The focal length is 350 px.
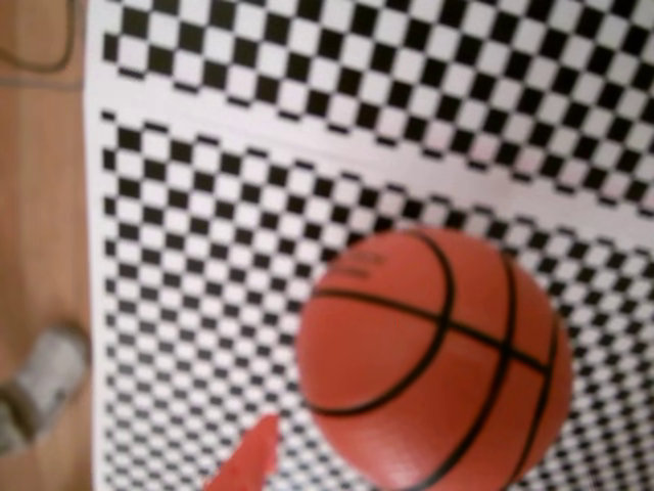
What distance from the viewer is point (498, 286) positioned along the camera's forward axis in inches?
2.52

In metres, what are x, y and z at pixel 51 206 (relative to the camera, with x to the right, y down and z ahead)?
(-0.528, -0.086, 0.684)

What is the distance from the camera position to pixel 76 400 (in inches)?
32.66

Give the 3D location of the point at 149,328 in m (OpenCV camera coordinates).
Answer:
(-0.059, 0.027, 0.121)

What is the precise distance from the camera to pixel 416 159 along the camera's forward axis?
99 mm

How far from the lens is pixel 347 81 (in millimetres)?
91

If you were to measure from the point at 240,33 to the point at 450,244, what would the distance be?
0.070m

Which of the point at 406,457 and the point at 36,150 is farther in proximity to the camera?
the point at 36,150

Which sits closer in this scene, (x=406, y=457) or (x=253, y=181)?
(x=406, y=457)

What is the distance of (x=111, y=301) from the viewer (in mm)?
116

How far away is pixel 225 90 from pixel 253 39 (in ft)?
0.046

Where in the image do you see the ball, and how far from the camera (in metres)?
(434, 352), 0.059 metres

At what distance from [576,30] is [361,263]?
0.262 feet

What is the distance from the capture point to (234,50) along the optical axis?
0.088m

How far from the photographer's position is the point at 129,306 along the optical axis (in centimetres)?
11.7

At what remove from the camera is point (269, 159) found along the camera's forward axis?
0.322 feet

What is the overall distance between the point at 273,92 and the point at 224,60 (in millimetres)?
14

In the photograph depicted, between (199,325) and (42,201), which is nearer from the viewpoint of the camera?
(199,325)
